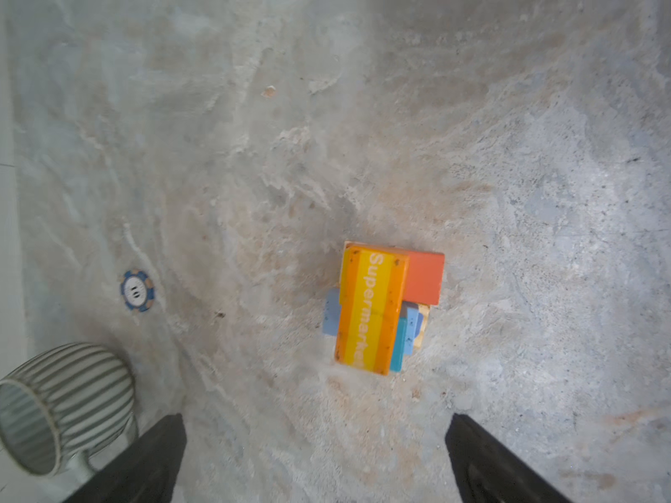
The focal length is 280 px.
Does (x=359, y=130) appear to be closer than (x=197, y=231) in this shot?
Yes

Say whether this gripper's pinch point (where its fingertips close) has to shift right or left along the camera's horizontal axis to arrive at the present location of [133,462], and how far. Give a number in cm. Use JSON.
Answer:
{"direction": "left", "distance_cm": 4.3}

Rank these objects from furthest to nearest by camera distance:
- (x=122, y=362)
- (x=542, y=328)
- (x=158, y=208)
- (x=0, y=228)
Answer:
(x=0, y=228) > (x=122, y=362) > (x=158, y=208) > (x=542, y=328)

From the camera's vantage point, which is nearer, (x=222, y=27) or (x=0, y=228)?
(x=222, y=27)

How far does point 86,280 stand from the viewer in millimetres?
279

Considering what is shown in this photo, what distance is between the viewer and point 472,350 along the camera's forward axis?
0.201 m

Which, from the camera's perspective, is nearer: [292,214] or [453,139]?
[453,139]

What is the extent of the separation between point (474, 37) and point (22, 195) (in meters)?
0.447

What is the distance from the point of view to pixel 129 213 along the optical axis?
0.847 feet

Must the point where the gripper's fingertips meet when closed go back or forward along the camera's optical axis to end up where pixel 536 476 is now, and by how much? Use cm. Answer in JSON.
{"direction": "back", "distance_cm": 2.4}

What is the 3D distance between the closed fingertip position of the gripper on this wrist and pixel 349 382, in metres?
0.140

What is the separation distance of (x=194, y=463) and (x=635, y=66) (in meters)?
0.436

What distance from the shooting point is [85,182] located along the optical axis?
268 mm

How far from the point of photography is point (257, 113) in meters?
0.222

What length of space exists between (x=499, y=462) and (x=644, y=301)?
0.178 m

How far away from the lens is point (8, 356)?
314mm

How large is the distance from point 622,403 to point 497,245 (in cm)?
11.8

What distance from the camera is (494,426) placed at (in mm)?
201

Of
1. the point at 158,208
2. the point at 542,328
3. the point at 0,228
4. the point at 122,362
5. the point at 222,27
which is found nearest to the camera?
the point at 542,328

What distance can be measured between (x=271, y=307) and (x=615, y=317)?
0.231 metres

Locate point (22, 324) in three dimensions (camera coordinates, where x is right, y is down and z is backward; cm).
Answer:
(-38.0, 8.2, -31.1)

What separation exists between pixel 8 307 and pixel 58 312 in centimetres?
8.0

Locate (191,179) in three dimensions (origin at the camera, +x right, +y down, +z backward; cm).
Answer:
(-12.6, -5.8, -24.0)

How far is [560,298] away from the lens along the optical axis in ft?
0.614

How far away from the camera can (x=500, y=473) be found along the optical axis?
0.224ft

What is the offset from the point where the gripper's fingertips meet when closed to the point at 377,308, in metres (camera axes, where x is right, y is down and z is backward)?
(0.029, -0.027, -0.063)

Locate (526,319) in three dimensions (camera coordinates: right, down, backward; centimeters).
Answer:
(12.4, 4.2, -19.2)
